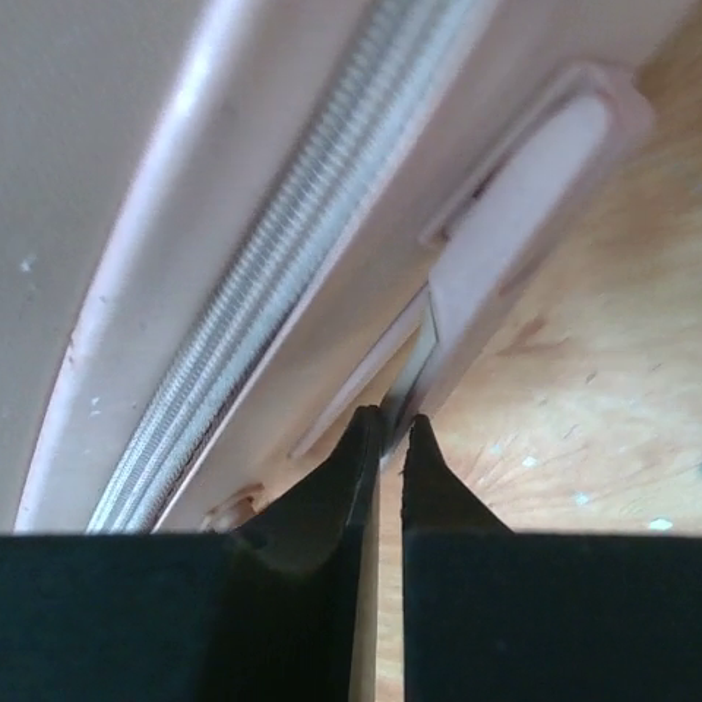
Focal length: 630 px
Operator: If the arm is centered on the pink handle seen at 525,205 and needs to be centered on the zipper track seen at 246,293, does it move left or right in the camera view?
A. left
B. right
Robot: A. left
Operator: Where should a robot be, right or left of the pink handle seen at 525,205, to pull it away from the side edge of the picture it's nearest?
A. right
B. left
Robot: B. left
